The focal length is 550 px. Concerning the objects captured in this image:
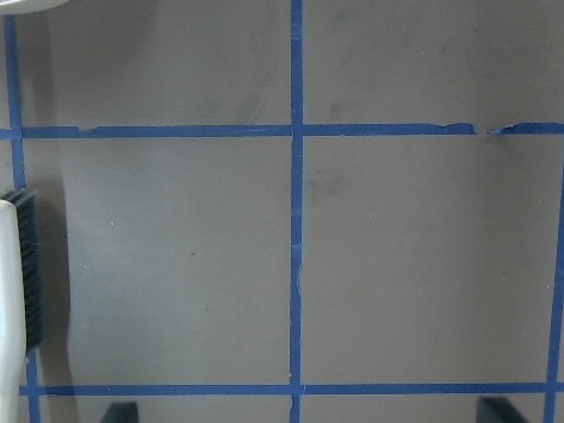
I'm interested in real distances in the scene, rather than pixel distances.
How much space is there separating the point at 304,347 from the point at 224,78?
0.253 m

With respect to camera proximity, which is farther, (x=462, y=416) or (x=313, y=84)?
(x=462, y=416)

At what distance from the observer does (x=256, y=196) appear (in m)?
0.487

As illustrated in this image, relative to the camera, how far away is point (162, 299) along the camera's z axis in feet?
1.640

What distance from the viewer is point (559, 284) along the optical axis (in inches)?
19.88

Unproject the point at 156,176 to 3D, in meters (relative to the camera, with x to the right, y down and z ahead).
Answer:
(-0.110, -0.030, 0.483)

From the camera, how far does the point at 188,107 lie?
47.4cm

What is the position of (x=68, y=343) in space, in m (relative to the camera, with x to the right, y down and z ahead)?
(-0.197, 0.122, 0.505)

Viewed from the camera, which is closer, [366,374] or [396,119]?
[396,119]

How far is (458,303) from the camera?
19.92 inches

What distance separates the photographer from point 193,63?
1.538ft

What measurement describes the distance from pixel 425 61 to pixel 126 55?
254mm

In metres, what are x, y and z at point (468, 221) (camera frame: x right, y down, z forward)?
(0.165, 0.008, 0.495)

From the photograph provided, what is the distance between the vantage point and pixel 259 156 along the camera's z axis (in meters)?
0.482

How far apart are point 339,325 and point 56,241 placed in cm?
26.7

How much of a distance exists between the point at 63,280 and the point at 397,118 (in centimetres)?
33.1

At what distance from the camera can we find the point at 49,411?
514 millimetres

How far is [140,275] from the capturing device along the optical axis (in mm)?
496

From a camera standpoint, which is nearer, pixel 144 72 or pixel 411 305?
pixel 144 72

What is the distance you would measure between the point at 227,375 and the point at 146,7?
335mm

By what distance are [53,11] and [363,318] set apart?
38.1 cm
